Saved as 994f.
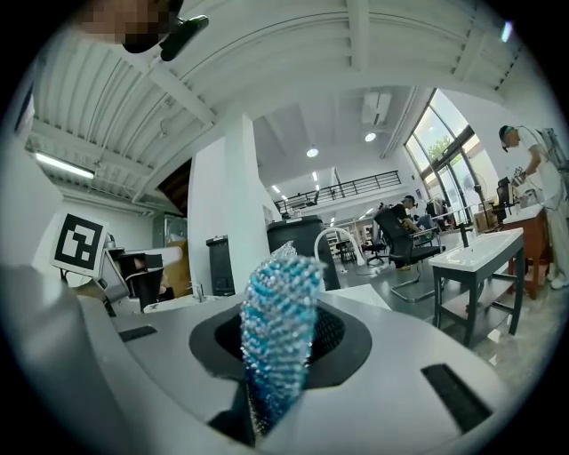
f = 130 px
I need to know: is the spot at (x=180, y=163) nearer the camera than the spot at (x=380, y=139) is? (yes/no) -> yes
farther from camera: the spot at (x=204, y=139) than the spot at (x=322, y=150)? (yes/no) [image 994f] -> no
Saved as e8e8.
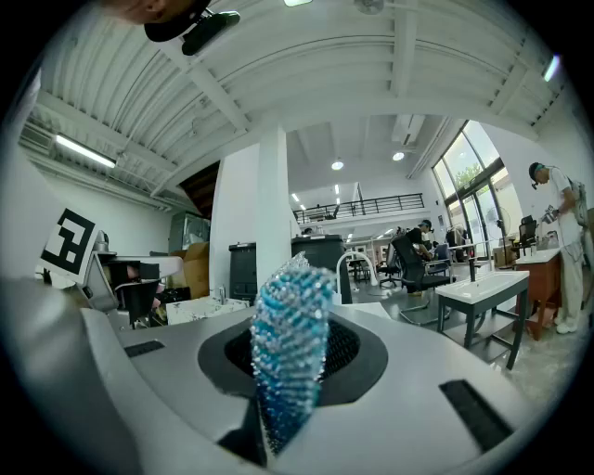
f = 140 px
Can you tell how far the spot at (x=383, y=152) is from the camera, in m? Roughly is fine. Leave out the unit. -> 4.6
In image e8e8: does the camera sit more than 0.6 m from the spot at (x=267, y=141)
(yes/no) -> yes
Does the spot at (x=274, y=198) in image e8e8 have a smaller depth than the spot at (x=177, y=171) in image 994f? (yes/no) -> yes
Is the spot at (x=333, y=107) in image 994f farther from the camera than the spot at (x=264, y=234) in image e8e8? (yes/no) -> yes
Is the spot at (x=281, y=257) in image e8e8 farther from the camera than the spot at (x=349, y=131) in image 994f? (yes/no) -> no
